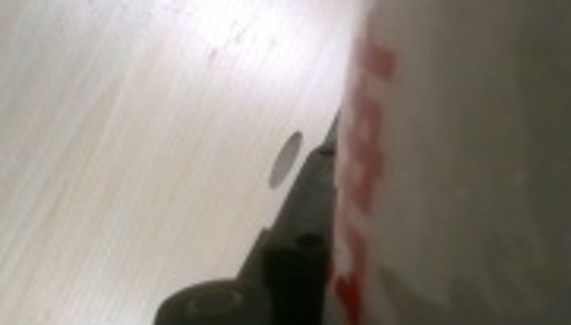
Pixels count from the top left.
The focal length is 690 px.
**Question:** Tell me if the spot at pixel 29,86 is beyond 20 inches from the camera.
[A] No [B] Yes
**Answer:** A

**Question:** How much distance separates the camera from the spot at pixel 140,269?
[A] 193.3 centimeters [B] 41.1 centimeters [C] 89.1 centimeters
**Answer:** B

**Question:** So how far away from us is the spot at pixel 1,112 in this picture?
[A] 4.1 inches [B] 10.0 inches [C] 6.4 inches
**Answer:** B

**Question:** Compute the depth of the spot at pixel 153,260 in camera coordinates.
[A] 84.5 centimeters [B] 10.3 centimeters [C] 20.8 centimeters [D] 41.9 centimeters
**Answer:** D

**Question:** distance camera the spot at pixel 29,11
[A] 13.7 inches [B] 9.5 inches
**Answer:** B

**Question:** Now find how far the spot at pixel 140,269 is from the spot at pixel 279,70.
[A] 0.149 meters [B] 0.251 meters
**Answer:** A

